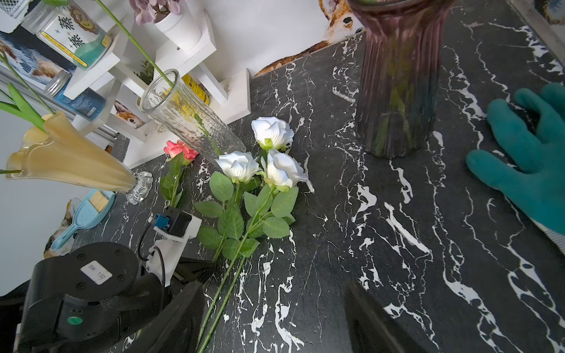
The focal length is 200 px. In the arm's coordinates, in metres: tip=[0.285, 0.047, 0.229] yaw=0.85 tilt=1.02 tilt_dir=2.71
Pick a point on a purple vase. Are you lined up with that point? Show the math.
Purple vase: at (395, 118)
Where the gripper would land if lowered vertically: (342, 293)
Offset right in the picture: about 0.101 m
Offset up in the picture: about 0.177 m
Picture right, in the arm's axes = (cos(yaw), sin(yaw)) = (cos(0.85), sin(0.85)) = (0.660, 0.751)
Picture up, in the arm's axes = (-sin(yaw), cos(yaw)) = (-0.751, 0.660)
Move = offset right * picture right + offset up * picture up = 0.101 * (0.660, 0.751) + 0.177 * (-0.751, 0.660) = (-0.066, 0.193) m
New position = tip + move = (0.285, 0.047) + (-0.066, 0.193) = (0.219, 0.240) m
Length of the move = sqrt((-0.066)^2 + 0.193^2) = 0.204 m
Lined up (within 0.02 m)? 0.204 >= 0.02, so no
